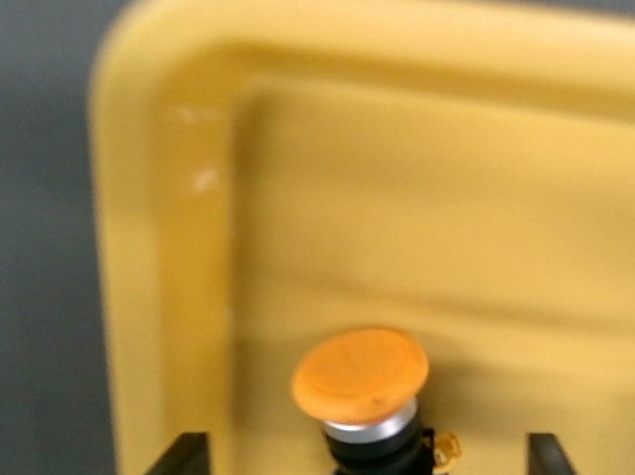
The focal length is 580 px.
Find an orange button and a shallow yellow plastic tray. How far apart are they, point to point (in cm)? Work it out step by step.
Orange button: at (358, 377), depth ≈ 16.2 cm
Shallow yellow plastic tray: at (607, 213), depth ≈ 16.6 cm
Gap across the image ≈ 8.5 cm
Depth gap = 16.6 - 16.2 = 0.4 cm
Total distance = √(gap across the image² + depth gap²) = √(8.5² + 0.4²) = 8.5 cm
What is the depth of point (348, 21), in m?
0.13
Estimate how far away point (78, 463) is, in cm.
21.9
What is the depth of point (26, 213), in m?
0.18
